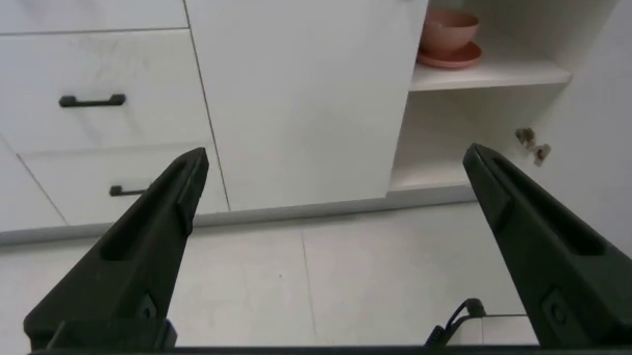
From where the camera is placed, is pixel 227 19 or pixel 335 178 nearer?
pixel 227 19

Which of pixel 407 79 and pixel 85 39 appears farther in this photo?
pixel 407 79

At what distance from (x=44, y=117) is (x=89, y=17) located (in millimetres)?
221

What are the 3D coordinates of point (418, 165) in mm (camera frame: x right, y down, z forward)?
(281, -34, 944)

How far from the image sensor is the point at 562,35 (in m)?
0.749

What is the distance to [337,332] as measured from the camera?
72.6 cm

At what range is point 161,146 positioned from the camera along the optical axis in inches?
26.72

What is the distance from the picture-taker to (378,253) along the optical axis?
873mm

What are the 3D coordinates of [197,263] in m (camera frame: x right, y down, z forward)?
(-0.291, 0.212, 0.834)

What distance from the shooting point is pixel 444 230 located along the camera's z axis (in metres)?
0.932

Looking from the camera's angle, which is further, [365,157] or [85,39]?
[365,157]

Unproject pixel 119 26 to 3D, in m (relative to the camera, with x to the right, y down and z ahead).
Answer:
(-0.308, -0.237, 0.532)

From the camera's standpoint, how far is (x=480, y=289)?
80.7cm

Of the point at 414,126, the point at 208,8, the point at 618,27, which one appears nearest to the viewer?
the point at 208,8

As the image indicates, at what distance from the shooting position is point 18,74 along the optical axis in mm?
563

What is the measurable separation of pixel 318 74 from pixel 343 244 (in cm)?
45.6

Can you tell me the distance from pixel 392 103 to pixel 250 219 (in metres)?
0.475

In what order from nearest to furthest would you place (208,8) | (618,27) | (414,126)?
(208,8) < (618,27) < (414,126)

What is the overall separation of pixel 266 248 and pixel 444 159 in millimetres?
545

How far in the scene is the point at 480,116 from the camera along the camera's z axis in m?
1.028

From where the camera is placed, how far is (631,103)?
640mm

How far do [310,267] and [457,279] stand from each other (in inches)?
14.05

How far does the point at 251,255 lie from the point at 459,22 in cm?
75.3
